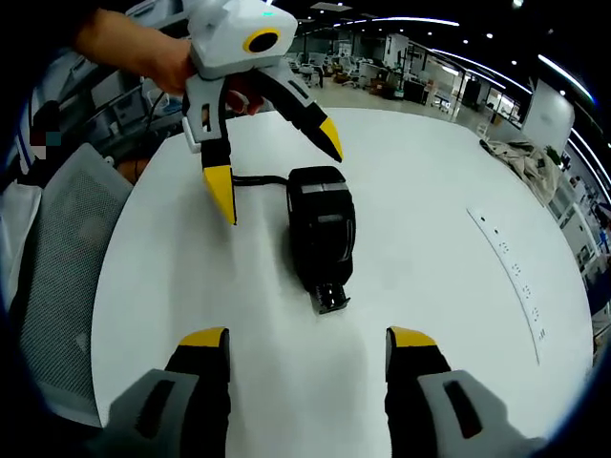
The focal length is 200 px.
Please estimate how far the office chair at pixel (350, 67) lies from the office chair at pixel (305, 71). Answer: Approximately 121.2 cm.
